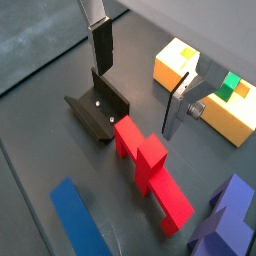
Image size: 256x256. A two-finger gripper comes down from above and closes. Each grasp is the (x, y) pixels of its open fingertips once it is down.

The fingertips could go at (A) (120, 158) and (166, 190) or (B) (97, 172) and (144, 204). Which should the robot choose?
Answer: A

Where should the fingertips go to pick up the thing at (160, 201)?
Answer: [[128, 172], [163, 144]]

